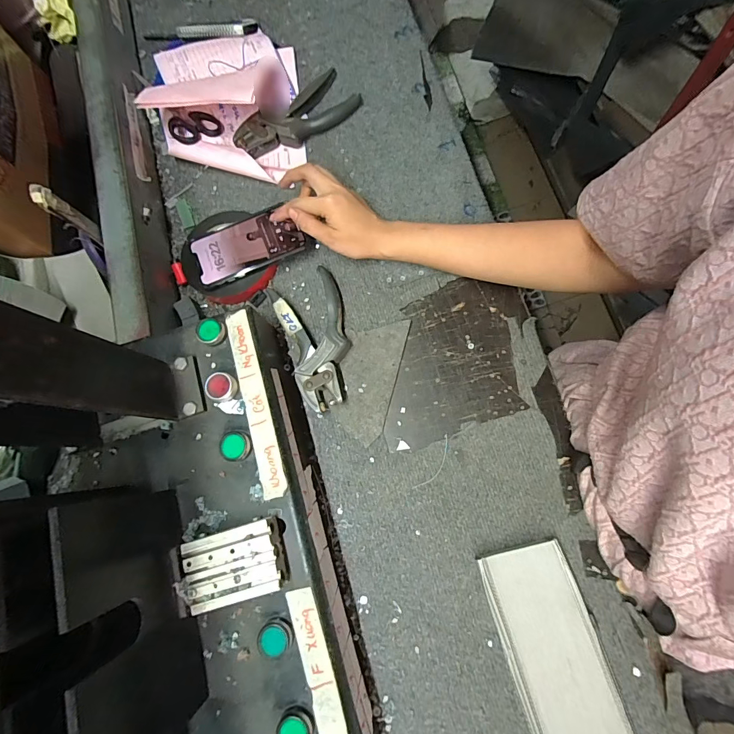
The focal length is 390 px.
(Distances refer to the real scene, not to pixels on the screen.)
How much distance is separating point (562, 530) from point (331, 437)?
26.5cm

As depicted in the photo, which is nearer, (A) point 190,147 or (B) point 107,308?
(B) point 107,308

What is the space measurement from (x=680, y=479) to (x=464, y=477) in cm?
22.7

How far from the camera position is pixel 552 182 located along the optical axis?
4.529 feet

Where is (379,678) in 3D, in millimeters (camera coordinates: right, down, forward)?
(13, 317, 394)

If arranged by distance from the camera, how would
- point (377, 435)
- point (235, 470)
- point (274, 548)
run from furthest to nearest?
point (377, 435)
point (235, 470)
point (274, 548)

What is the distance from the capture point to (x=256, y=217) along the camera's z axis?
482 mm

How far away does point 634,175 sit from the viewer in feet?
0.864

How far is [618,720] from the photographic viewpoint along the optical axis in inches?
13.68

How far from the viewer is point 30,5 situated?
0.507 meters

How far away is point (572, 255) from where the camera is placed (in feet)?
1.275

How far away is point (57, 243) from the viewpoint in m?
0.445

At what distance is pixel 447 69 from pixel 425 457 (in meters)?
1.823

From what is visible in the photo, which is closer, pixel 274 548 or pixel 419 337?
pixel 274 548

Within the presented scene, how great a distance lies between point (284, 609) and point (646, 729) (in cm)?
35.4

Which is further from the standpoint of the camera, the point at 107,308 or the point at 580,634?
the point at 107,308

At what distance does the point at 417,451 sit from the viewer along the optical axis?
43.9 cm

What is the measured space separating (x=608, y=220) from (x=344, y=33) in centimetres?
49.8

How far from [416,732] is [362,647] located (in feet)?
0.288

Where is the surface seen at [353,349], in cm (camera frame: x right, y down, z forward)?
(-1.6, -2.2, 46.9)

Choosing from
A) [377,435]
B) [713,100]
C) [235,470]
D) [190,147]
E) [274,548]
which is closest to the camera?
[713,100]

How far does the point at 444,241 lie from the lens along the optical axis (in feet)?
1.427

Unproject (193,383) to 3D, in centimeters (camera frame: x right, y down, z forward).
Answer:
(-17.4, 1.7, 38.9)
